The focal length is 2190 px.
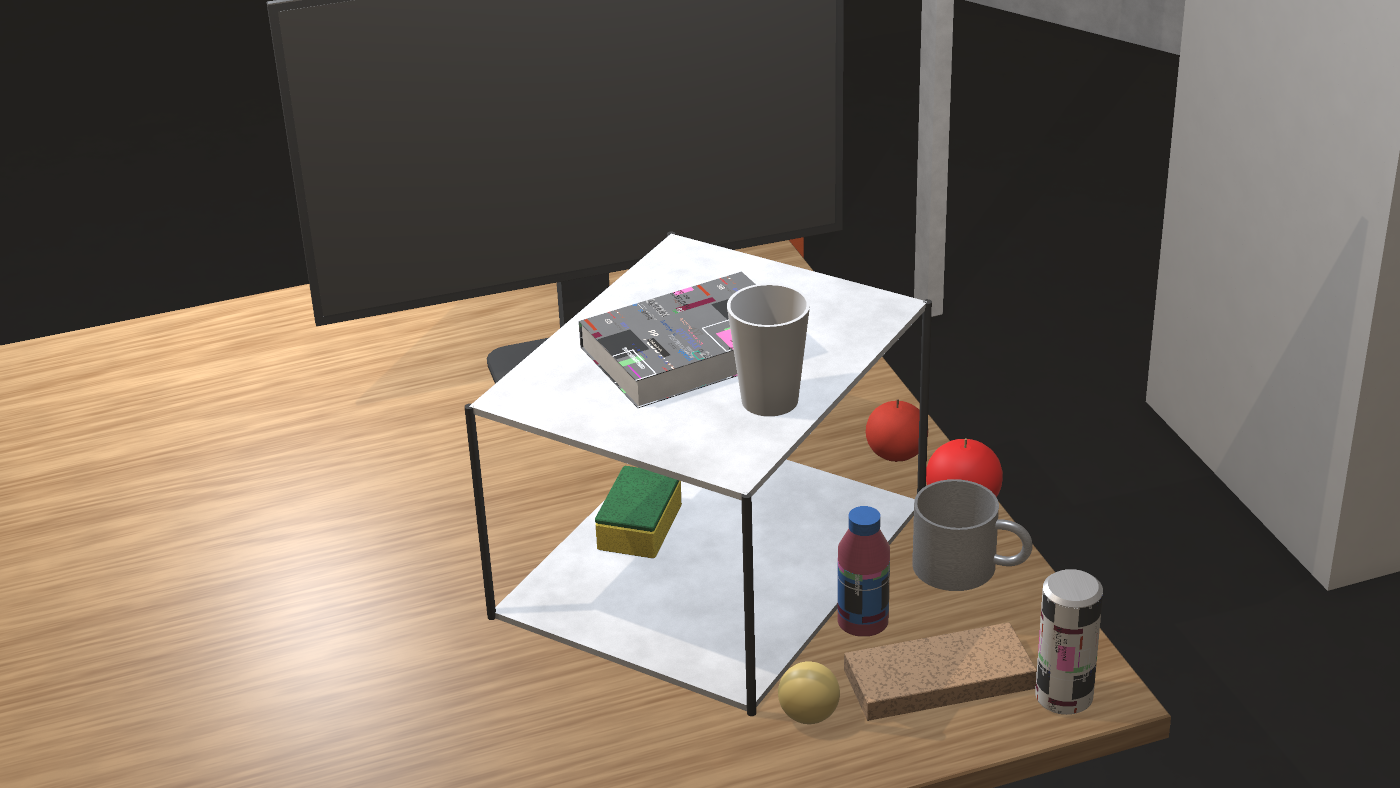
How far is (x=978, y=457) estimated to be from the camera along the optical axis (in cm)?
222.9

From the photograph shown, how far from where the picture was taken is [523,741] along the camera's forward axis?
200.1 centimetres

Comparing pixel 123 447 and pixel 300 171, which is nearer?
pixel 300 171

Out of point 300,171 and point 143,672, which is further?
point 300,171

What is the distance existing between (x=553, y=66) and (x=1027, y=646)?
30.24 inches

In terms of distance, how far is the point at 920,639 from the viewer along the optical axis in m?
2.07

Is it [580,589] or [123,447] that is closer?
[580,589]

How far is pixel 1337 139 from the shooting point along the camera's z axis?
3151 mm

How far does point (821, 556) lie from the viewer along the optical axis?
220.2cm

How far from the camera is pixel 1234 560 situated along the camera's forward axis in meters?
3.52

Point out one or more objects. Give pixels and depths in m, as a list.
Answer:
- sponge (637,513): 2.204 m
- ball (809,692): 1.974 m

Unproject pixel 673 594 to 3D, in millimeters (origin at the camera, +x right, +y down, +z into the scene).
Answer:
(-26, 198, 2159)

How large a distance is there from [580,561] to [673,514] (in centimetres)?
11.2

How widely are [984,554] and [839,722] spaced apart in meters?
0.25

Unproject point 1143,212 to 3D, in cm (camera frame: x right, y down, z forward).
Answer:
(90.6, -37.1, 447.4)

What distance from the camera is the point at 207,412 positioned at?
2467 millimetres

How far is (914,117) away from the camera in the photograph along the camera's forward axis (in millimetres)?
4862

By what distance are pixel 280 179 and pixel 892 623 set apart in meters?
2.89
